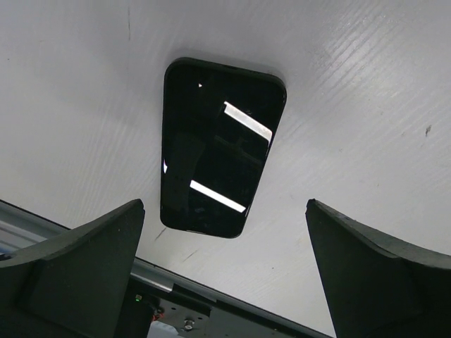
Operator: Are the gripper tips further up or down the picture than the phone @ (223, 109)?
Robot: down
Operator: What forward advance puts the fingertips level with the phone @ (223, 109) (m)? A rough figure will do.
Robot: 0.05 meters
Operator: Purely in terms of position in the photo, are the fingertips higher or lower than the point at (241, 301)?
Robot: higher
